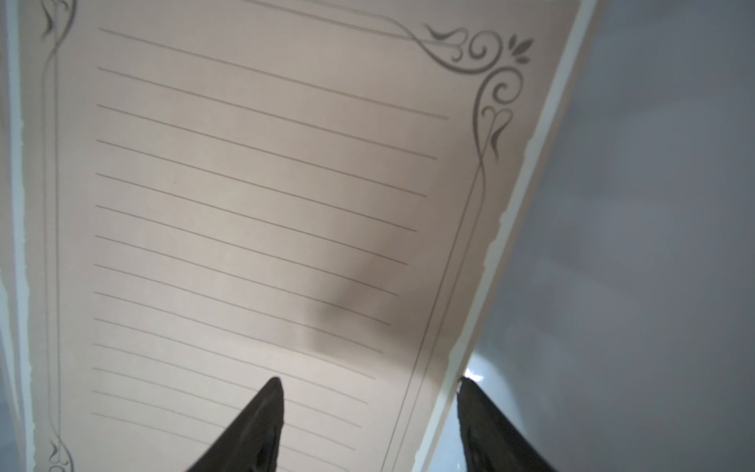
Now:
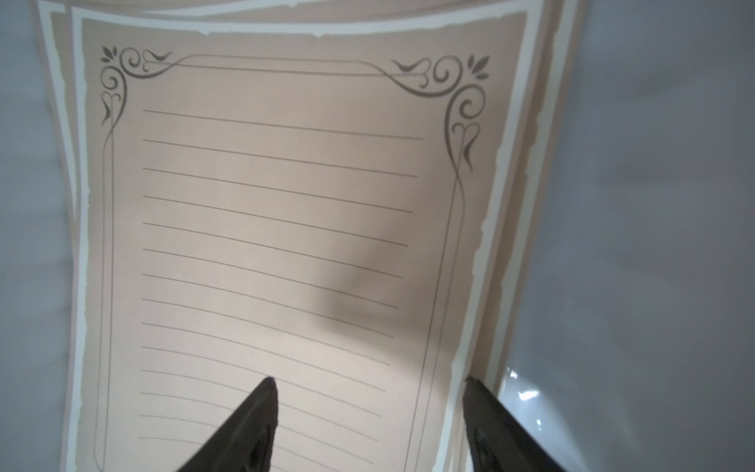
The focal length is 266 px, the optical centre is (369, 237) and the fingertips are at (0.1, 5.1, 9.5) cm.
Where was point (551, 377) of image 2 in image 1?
[504, 354]
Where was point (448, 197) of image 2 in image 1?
[468, 184]
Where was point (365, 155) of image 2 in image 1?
[380, 127]
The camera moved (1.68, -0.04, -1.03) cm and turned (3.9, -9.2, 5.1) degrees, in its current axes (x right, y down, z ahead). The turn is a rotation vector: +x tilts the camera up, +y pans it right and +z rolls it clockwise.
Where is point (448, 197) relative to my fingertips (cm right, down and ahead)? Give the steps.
Match in image 1: (468, 184)
Lens distortion: small
Without the rotation = (468, 184) rotated by (-3.9, 9.2, -5.1) degrees = (514, 188)
Disparity in x = 514 - 448 = 66 px
Pixels from centre = 514 - 369 = 145 px
Depth = (focal length × move right - pixels from centre × move ahead) / disparity = (266 × 1.68 - 145 × (-1.03)) / 66 = (446.88 - (-149.35)) / 66 = 596.23 / 66 = 9.0 cm
Right of the camera = (x - centre x) × depth / focal length = (448 - 369) × 9.0 / 266 = 2.7 cm
Down from the camera = (y - centre y) × depth / focal length = (197 - 237) × 9.0 / 266 = -1.4 cm
From the fingertips = (right, down, depth) - fingertips = (2.7, -1.4, 9.0) - (0.1, 5.1, 9.5) = (2.6, -6.5, -0.5) cm
Is that point where the fingertips would close? no
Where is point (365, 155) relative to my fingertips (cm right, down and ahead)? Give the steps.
Match in image 1: (380, 127)
Lens distortion: small
Without the rotation = (380, 127) rotated by (-3.9, 9.2, -5.1) degrees = (414, 144)
Disparity in x = 414 - 365 = 49 px
Pixels from centre = 414 - 369 = 45 px
Depth = (focal length × move right - pixels from centre × move ahead) / disparity = (266 × 1.68 - 45 × (-1.03)) / 49 = (446.88 - (-46.35)) / 49 = 493.23 / 49 = 10.1 cm
Right of the camera ≈ -0.1 cm
Down from the camera ≈ -2.9 cm
From the fingertips = (right, down, depth) - fingertips = (-0.1, -2.9, 10.1) - (0.1, 5.1, 9.5) = (-0.2, -8.0, 0.6) cm
Is that point where the fingertips would close? no
